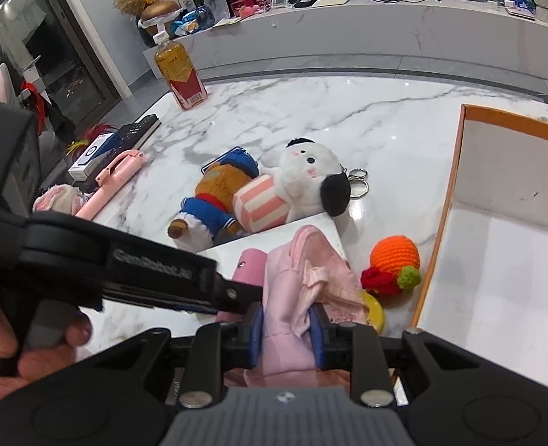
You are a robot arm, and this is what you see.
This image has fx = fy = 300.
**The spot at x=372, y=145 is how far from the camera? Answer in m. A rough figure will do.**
The spot at x=372, y=145 sits about 0.37 m away.

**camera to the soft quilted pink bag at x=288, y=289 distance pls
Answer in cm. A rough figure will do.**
Close to 12 cm.

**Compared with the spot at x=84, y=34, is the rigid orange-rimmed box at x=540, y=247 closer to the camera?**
Yes

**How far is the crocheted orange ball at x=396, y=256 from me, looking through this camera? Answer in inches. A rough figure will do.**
9 in, roughly.

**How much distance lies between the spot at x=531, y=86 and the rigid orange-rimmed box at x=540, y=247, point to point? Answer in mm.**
1479 mm

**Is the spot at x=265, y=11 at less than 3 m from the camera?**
Yes

